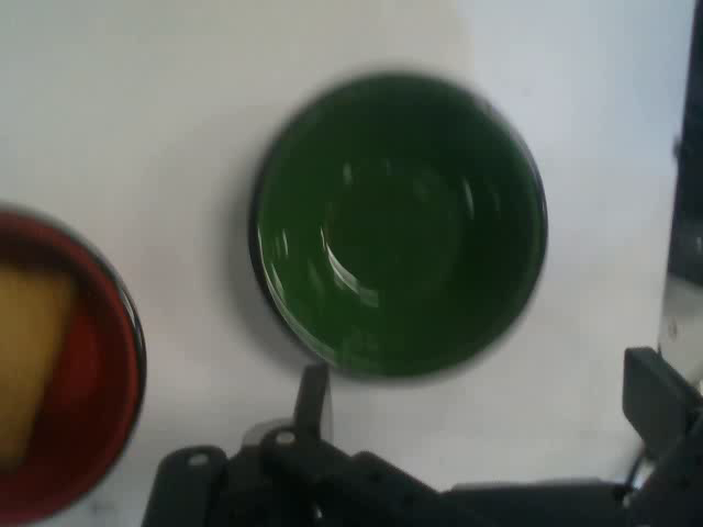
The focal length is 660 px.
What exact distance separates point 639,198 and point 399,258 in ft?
0.50

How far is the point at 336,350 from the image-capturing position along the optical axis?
13.67 inches

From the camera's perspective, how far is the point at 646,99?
1.318 feet

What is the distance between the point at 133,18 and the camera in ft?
1.20

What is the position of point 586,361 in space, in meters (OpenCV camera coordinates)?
(0.143, 0.061, 0.410)

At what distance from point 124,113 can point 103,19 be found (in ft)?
0.17

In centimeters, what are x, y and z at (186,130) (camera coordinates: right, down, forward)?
(-9.3, -7.4, 37.2)

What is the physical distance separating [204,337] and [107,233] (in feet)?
0.26

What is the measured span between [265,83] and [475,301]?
170 millimetres

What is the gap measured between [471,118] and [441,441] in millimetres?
193

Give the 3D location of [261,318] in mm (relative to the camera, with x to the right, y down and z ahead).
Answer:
(-52, 33, 383)

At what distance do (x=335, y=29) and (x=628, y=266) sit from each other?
22.5 cm

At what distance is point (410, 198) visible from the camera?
0.38 m

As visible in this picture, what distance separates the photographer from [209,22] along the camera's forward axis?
0.37m

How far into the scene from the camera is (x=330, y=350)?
34.4 centimetres

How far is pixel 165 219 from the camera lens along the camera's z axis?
1.225ft

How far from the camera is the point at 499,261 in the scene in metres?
0.37

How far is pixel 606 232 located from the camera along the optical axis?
1.331ft
